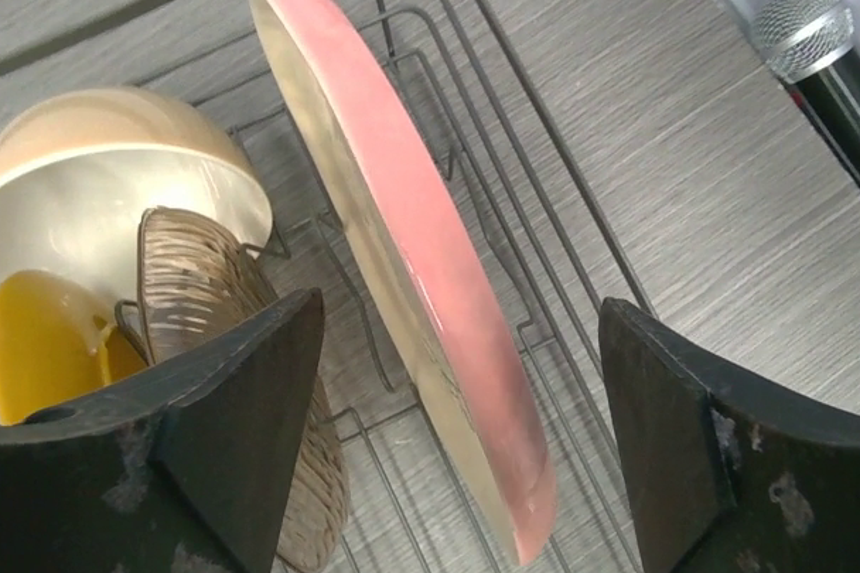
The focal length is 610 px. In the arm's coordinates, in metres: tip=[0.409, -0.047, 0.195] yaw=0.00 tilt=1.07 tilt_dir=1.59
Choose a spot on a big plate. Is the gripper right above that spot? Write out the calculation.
Big plate: at (403, 224)
Spot straight below the gripper: (456, 308)
Gap right in the image ~ -0.008 m
Gap up in the image ~ 0.014 m
Image right, in the arm's axes = (cos(yaw), sin(yaw)) = (cos(0.00), sin(0.00)) = (1.000, 0.000)
Image up, in the arm's axes = (-sin(yaw), cos(yaw)) = (0.000, 1.000)
Move = gap right * image right + gap up * image up = -0.008 * (1.000, 0.000) + 0.014 * (0.000, 1.000) = (-0.008, 0.014) m
New position = tip + move = (0.409, -0.047) + (-0.008, 0.014) = (0.401, -0.033) m
Distance to move = sqrt((-0.008)**2 + 0.014**2) = 0.016 m
Lined up (within 0.02 m)? 0.016 < 0.02, so yes
